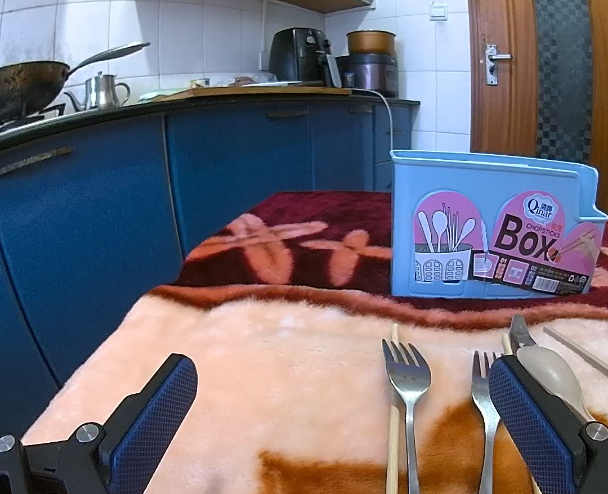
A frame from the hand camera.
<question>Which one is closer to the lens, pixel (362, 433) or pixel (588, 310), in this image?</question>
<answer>pixel (362, 433)</answer>
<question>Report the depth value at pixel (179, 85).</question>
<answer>112 centimeters</answer>
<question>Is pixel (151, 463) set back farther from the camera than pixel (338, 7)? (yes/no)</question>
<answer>no</answer>
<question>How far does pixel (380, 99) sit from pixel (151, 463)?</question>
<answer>134 centimeters</answer>
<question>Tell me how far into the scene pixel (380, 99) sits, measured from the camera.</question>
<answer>122 centimeters</answer>
